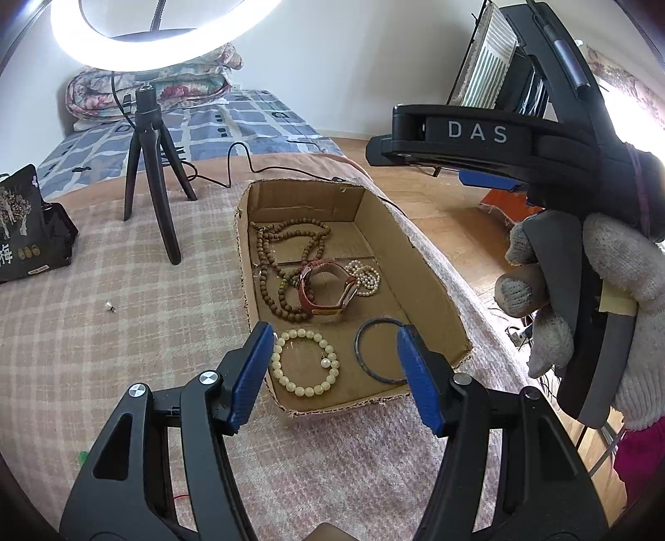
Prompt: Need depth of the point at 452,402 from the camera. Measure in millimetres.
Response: Approx. 66 mm

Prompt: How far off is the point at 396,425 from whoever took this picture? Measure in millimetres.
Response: Approx. 188 mm

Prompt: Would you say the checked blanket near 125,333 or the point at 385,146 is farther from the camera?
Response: The checked blanket near 125,333

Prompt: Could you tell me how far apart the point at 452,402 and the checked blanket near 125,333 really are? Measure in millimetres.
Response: Approx. 265 mm

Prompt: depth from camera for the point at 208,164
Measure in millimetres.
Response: Approx. 419 mm

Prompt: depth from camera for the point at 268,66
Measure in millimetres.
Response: Approx. 1130 mm

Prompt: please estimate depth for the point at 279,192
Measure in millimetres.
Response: Approx. 313 mm

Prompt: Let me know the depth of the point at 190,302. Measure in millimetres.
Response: Approx. 226 mm

